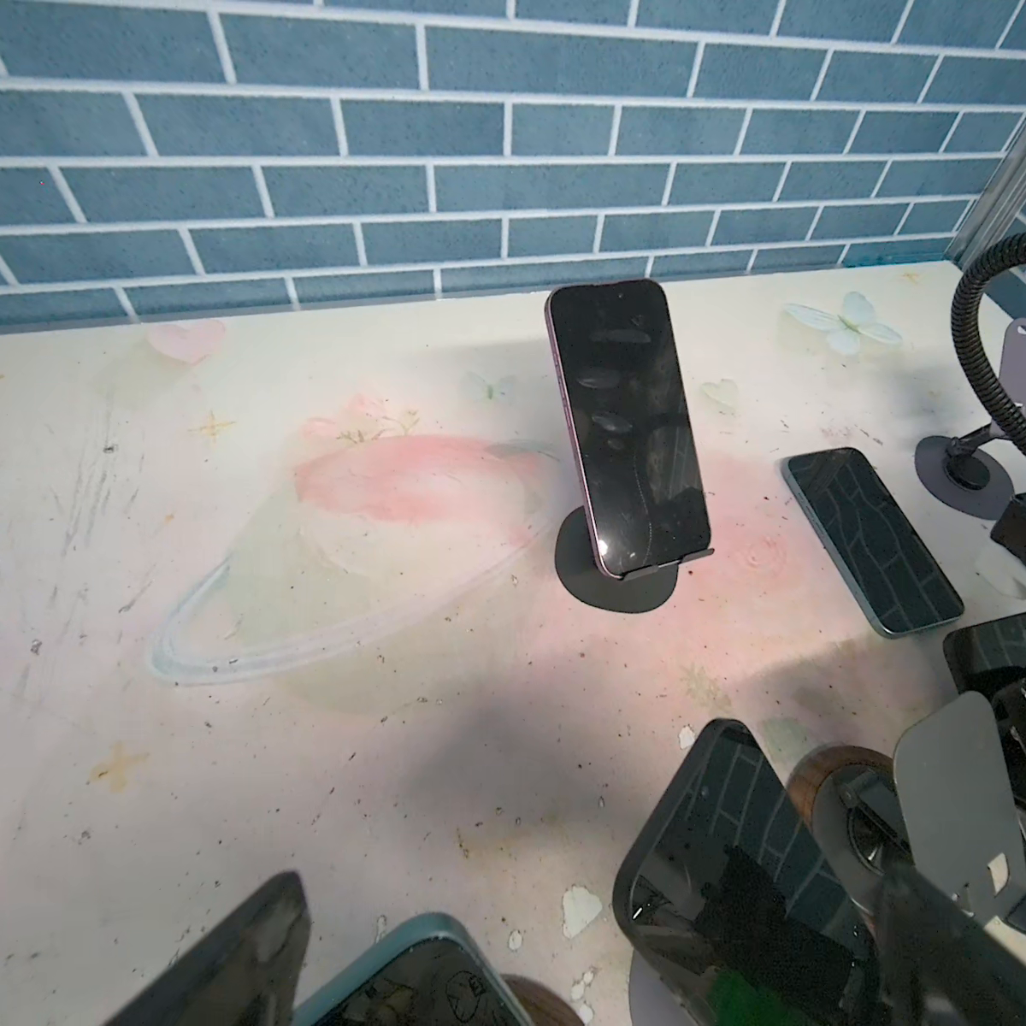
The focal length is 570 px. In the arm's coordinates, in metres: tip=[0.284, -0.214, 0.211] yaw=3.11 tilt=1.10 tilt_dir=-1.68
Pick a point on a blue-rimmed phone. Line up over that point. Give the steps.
Blue-rimmed phone: at (872, 541)
Going straight down, the gripper lands at: (508, 968)
Gap right in the picture ≈ 0.243 m
Gap up in the picture ≈ 0.237 m
Picture right, in the arm's axes = (cos(yaw), sin(yaw)) = (cos(3.11), sin(3.11)) = (-1.000, 0.032)
Picture up, in the arm's axes = (-sin(yaw), cos(yaw)) = (-0.032, -1.000)
Move = gap right × picture right + gap up × picture up = 0.243 × (-1.000, 0.032) + 0.237 × (-0.032, -1.000) = (-0.251, -0.229) m
Goal = tip + move = (0.284, -0.214) + (-0.251, -0.229) = (0.033, -0.443) m
Distance to move = √((-0.251)² + (-0.229)²) = 0.340 m
Lined up already (within 0.02 m)? 0.340 ≥ 0.02, so no
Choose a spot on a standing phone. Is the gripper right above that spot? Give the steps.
Standing phone: at (627, 426)
Going straight down, the gripper lands at: (508, 968)
Gap right in the picture ≈ 0.042 m
Gap up in the picture ≈ 0.224 m
Picture right, in the arm's axes = (cos(yaw), sin(yaw)) = (cos(3.11), sin(3.11)) = (-1.000, 0.032)
Picture up, in the arm's axes = (-sin(yaw), cos(yaw)) = (-0.032, -1.000)
Move = gap right × picture right + gap up × picture up = 0.042 × (-1.000, 0.032) + 0.224 × (-0.032, -1.000) = (-0.049, -0.223) m
Goal = tip + move = (0.284, -0.214) + (-0.049, -0.223) = (0.235, -0.437) m
Distance to move = √((-0.049)² + (-0.223)²) = 0.228 m
Lined up (within 0.02 m)? 0.228 ≥ 0.02, so no
